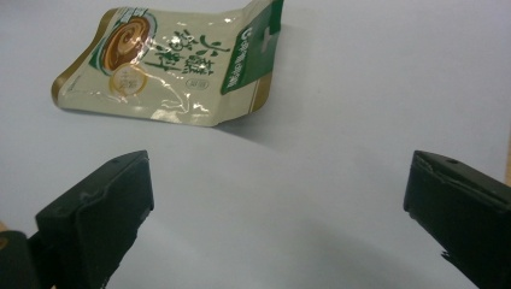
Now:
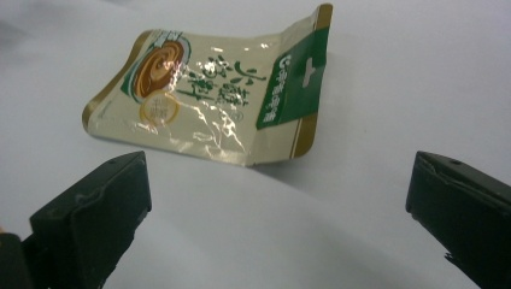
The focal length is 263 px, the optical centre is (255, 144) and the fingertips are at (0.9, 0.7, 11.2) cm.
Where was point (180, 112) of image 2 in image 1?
[148, 82]
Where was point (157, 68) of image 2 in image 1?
[124, 42]
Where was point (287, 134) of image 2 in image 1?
[247, 94]
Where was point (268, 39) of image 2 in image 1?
[231, 14]
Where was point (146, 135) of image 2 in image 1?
[116, 105]
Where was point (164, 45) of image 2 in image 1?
[130, 20]
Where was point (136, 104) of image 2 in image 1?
[105, 76]
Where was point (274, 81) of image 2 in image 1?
[237, 51]
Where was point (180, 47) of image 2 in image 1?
[146, 22]
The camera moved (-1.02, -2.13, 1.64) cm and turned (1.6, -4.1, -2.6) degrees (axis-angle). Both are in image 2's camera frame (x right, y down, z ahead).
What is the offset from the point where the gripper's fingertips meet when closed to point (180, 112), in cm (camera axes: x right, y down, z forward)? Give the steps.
Same point in image 1: (148, 82)
Lens distortion: small
With the camera's turn undone = (148, 82) rotated by (-1.6, 4.1, 2.6) degrees = (173, 87)
Parallax in y = 87 - 112 = -25 px
Pixels from centre = 87 - 144 = -57 px
Depth = (focal length * move down - pixels from centre * move ahead) / parallax = (263 * (-2.13) - (-57) * 1.64) / (-25) = (-560.19 - (-93.48)) / (-25) = -466.71 / (-25) = 18.7 cm
Right of the camera = (x - centre x) * depth / focal length = (180 - 255) * 18.7 / 263 = -5.3 cm
Down from the camera = (y - centre y) * depth / focal length = (112 - 144) * 18.7 / 263 = -2.3 cm
From the fingertips = (right, down, depth) - fingertips = (-5.3, -2.3, 18.7) - (0.9, 0.7, 11.2) = (-6.2, -3.0, 7.5) cm
If I closed now, would that point be between the fingertips? no
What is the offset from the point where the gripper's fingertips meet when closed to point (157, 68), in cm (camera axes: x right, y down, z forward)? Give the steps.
Same point in image 1: (124, 42)
Lens distortion: small
With the camera's turn undone = (124, 42) rotated by (-1.6, 4.1, 2.6) degrees = (152, 48)
Parallax in y = 48 - 68 = -20 px
Pixels from centre = 48 - 144 = -96 px
Depth = (focal length * move down - pixels from centre * move ahead) / parallax = (263 * (-2.13) - (-96) * 1.64) / (-20) = (-560.19 - (-157.44)) / (-20) = -402.75 / (-20) = 20.1 cm
Right of the camera = (x - centre x) * depth / focal length = (157 - 255) * 20.1 / 263 = -7.5 cm
Down from the camera = (y - centre y) * depth / focal length = (68 - 144) * 20.1 / 263 = -5.8 cm
From the fingertips = (right, down, depth) - fingertips = (-7.5, -5.8, 20.1) - (0.9, 0.7, 11.2) = (-8.4, -6.5, 8.9) cm
If I closed now, would that point be between the fingertips? no
